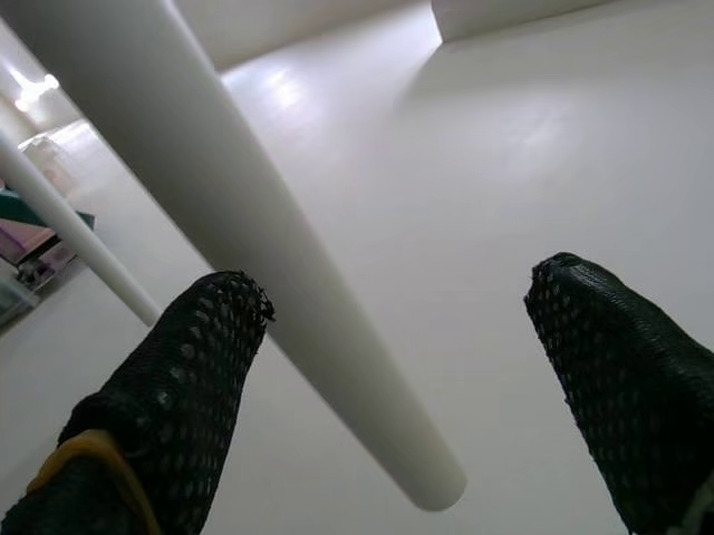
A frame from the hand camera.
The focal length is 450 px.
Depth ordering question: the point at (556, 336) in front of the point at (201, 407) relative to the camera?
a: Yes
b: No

b

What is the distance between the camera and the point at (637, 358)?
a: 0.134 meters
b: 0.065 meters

b

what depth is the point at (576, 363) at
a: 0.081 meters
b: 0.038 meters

a

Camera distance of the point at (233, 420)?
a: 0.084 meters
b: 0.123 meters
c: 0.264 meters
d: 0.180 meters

a

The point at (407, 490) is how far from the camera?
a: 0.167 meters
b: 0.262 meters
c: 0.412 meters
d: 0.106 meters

a

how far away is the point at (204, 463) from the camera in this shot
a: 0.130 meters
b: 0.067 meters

b

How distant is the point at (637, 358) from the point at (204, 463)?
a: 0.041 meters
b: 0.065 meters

b

